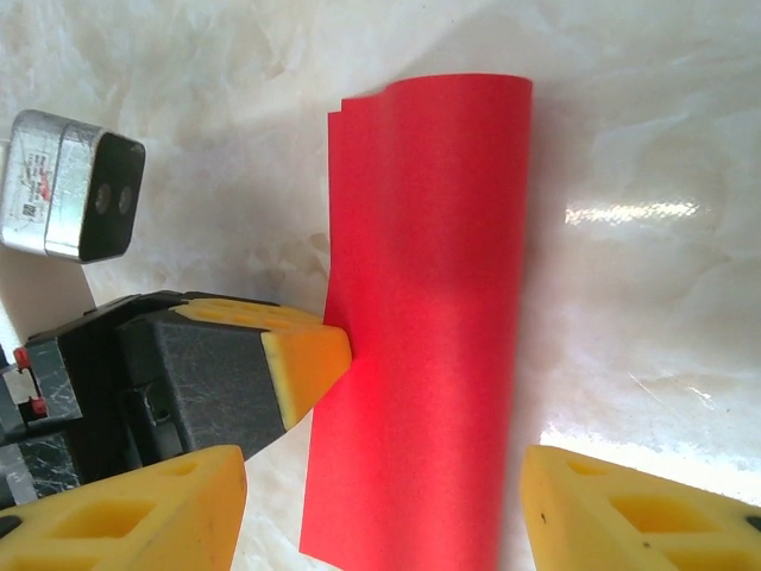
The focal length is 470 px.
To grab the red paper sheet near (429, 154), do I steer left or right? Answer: right
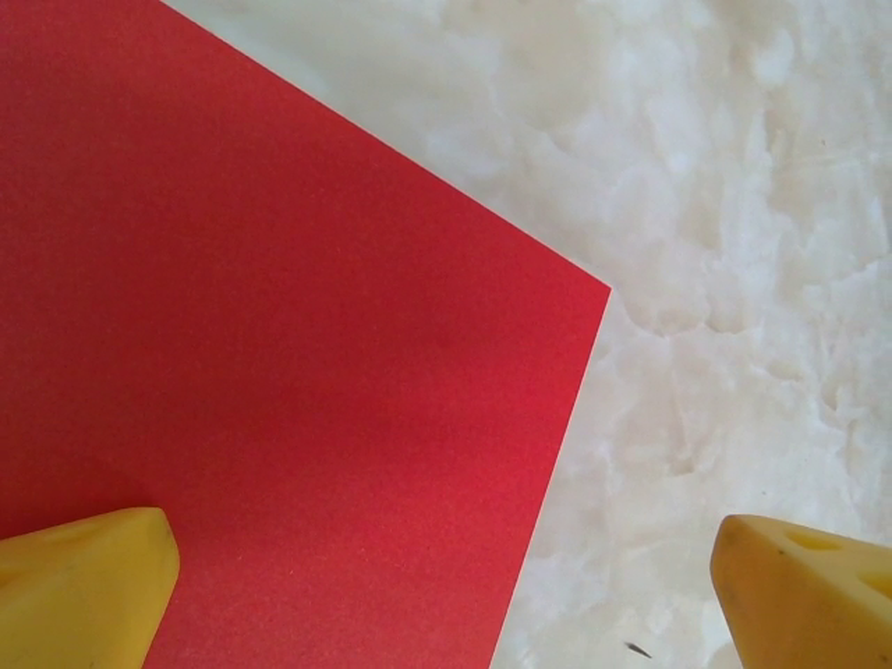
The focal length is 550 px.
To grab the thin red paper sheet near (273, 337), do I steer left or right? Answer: left
